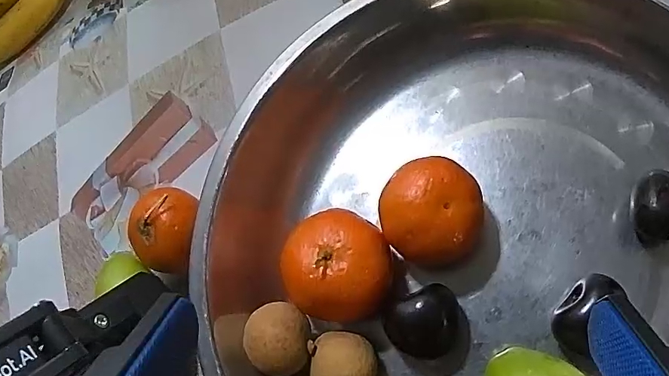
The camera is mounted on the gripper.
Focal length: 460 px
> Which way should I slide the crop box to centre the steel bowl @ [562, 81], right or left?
right
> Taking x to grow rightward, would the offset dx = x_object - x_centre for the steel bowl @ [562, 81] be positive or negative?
positive
